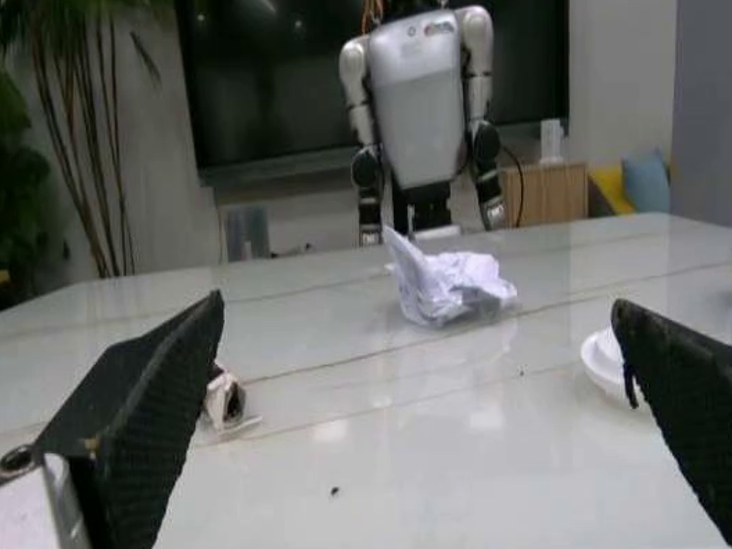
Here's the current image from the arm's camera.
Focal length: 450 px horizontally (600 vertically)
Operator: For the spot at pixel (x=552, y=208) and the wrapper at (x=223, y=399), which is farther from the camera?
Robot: the spot at pixel (x=552, y=208)
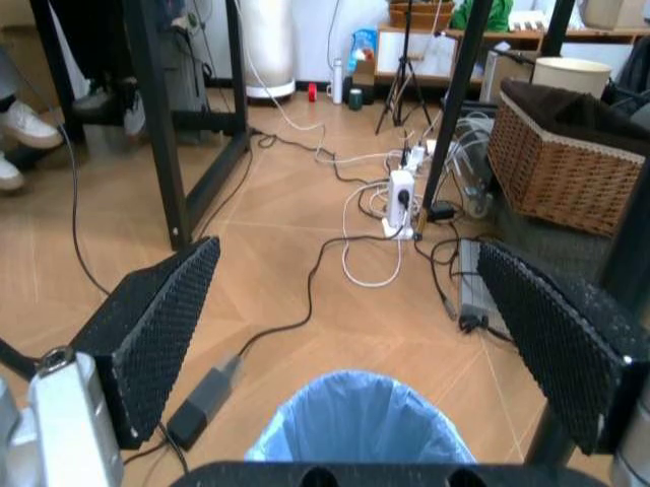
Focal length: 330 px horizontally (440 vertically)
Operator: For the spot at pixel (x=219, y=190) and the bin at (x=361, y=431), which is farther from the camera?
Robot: the spot at pixel (x=219, y=190)
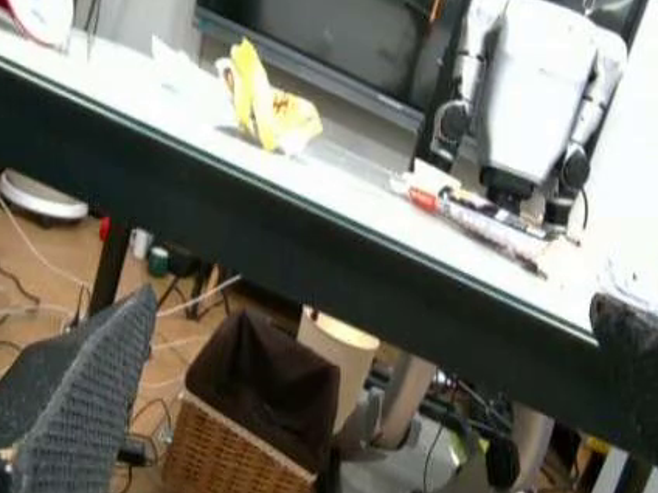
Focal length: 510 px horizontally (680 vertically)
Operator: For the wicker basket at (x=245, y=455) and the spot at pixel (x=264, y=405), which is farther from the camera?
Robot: the spot at pixel (x=264, y=405)
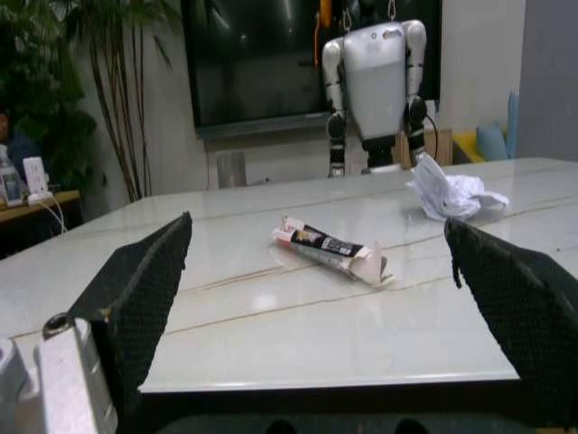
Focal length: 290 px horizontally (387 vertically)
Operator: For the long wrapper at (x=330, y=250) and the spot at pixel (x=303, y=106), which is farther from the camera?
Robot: the spot at pixel (x=303, y=106)
